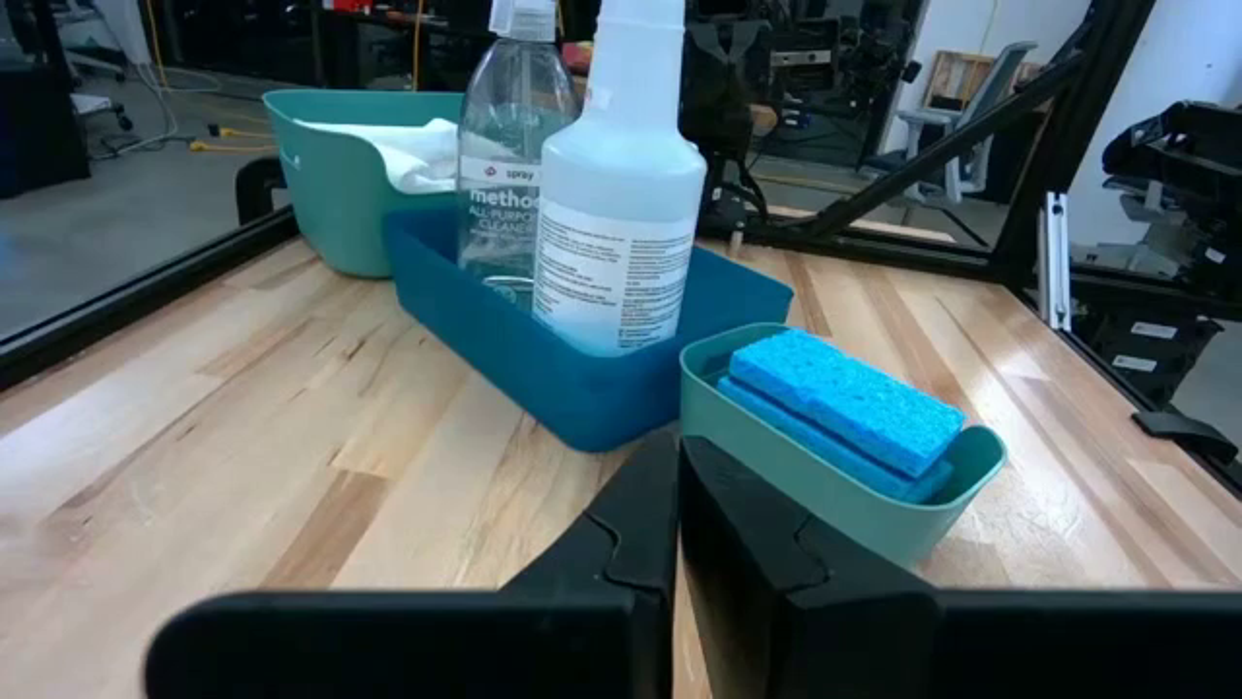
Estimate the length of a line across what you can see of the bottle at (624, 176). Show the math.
Real size ≈ 8.1 cm
Edges: (542, 170), (702, 183)
Size in the image = √((702 − 542)² + (183 − 170)²) = 161 px
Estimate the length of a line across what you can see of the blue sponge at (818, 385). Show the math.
Real size ≈ 10.5 cm
Edges: (745, 348), (946, 450)
Size in the image = √((946 − 745)² + (450 − 348)²) = 225 px
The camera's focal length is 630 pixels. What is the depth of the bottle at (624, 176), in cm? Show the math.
Distance = focal length × real size ÷ size in the image = 630 × 8.1 ÷ 161 = 31.7 cm
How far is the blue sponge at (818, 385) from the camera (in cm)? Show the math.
Distance = focal length × real size ÷ size in the image = 630 × 10.5 ÷ 225 = 29.4 cm
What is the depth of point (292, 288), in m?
0.486
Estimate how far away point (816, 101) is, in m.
0.554
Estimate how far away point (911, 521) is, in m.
0.258
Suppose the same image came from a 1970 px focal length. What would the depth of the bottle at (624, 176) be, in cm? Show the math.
Distance = focal length × real size ÷ size in the image = 1970 × 8.1 ÷ 161 = 99.1 cm
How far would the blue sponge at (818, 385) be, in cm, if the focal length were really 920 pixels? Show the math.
Distance = focal length × real size ÷ size in the image = 920 × 10.5 ÷ 225 = 42.9 cm
